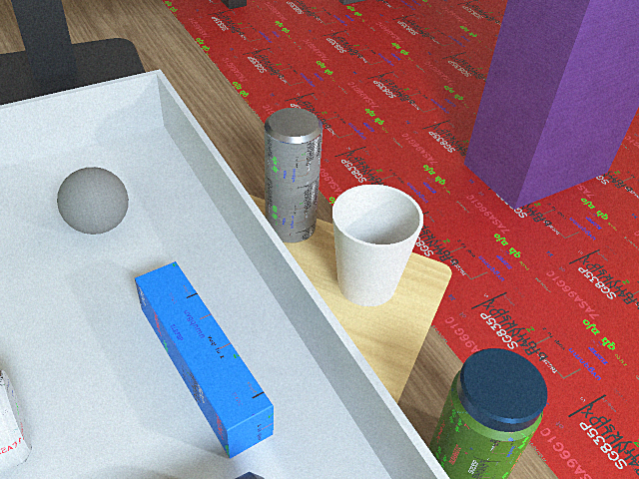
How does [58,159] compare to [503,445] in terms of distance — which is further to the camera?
[58,159]

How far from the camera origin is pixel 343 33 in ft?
7.781

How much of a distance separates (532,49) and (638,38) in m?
0.246

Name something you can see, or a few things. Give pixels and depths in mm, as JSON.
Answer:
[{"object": "can", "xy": [292, 173], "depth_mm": 597}, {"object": "jar", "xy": [489, 415], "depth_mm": 405}, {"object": "box", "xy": [206, 359], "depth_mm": 509}, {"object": "cup", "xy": [375, 225], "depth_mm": 621}]

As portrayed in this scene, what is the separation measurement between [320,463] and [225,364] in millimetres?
106

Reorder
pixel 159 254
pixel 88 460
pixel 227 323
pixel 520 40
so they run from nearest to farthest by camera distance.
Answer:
pixel 88 460
pixel 227 323
pixel 159 254
pixel 520 40

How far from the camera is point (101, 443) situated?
1.652 ft

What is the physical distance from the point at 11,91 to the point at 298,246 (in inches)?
17.20

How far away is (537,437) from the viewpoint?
1.278 meters

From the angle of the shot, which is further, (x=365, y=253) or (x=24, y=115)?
(x=24, y=115)

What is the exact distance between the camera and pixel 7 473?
48.3 centimetres

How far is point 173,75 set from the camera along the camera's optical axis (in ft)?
2.880

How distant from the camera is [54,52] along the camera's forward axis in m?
0.821

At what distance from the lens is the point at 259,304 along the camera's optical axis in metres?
0.607

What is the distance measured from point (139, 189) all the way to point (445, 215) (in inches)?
44.74

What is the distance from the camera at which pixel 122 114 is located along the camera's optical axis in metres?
0.754

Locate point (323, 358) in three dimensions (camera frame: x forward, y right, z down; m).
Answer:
(0.545, 0.004, 0.100)

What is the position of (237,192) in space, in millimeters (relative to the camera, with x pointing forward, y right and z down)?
(612, -77, -44)
